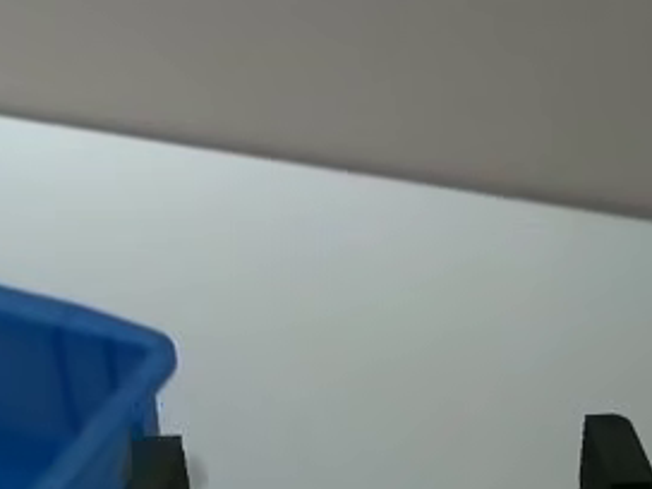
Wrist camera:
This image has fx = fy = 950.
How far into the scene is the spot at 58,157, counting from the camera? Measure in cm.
60.8
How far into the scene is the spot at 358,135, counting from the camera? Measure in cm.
58.8
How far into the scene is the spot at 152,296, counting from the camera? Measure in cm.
49.6
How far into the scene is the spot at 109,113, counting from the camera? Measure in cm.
63.7
